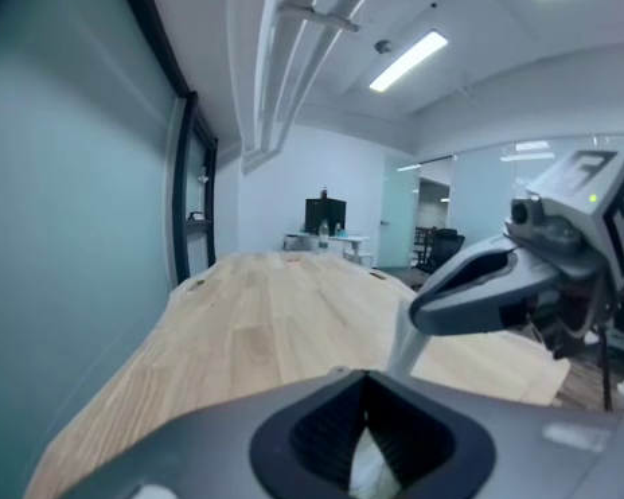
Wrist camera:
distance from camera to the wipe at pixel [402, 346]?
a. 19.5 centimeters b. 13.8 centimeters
b
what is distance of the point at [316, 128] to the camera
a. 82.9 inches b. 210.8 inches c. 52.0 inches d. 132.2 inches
d
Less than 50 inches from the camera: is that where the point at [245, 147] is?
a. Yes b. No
b
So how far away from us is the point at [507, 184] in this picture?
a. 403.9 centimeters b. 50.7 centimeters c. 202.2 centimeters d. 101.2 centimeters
c
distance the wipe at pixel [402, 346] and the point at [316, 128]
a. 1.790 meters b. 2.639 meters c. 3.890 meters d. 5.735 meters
c
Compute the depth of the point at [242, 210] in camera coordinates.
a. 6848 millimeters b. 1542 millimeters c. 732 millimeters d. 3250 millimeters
d
